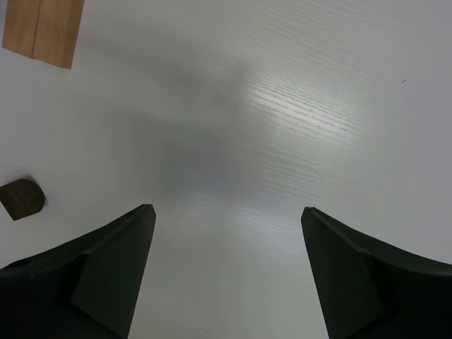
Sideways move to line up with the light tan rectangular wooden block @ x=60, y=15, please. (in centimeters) 13.1 centimetres to the left
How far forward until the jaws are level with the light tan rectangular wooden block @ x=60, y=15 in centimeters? 15.7 centimetres
